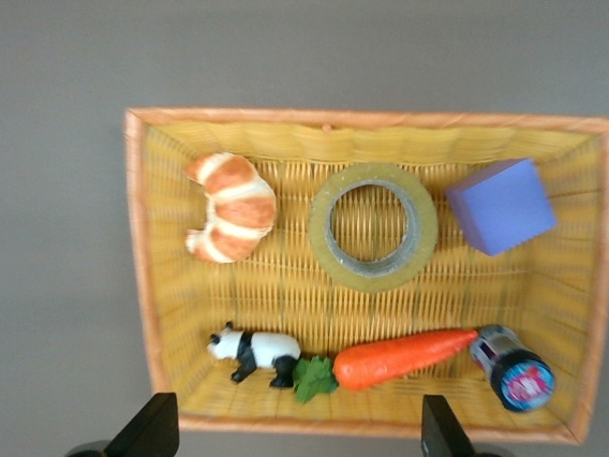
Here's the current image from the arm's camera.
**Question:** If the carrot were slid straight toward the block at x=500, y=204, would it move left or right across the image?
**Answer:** right

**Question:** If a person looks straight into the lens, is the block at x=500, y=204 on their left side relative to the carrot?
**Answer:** yes

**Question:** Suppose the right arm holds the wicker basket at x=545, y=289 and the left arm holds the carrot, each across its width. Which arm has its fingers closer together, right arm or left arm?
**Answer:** left arm

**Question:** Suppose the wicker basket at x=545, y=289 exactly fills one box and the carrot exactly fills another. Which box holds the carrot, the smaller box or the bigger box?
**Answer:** the smaller box

